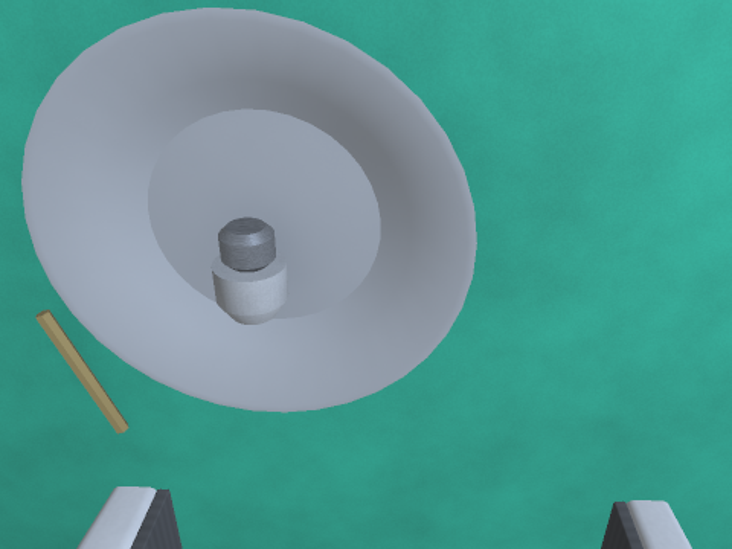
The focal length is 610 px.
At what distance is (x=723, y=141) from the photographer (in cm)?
19.2

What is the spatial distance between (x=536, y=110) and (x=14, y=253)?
19.5 centimetres

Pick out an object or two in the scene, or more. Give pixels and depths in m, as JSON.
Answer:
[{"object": "plug", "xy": [249, 272], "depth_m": 0.205}, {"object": "plate", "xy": [275, 156], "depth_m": 0.203}]

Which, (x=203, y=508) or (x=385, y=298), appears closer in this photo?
(x=385, y=298)

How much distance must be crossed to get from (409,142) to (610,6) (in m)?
0.071

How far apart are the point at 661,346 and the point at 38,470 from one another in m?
0.285

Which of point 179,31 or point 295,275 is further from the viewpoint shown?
point 295,275

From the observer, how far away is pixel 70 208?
0.206 metres

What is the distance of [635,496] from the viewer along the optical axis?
281 mm

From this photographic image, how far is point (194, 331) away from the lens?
23.6 cm

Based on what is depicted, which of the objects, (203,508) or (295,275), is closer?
(295,275)

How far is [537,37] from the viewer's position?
181 millimetres

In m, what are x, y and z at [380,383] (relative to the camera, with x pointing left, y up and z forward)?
(-0.006, -0.041, 0.228)

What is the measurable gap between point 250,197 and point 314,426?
0.112 metres

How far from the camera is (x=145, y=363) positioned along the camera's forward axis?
233 millimetres

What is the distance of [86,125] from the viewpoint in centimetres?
19.1

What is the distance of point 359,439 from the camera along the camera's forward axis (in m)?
0.275

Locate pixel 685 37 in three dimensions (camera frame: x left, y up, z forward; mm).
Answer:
(-96, 71, 177)
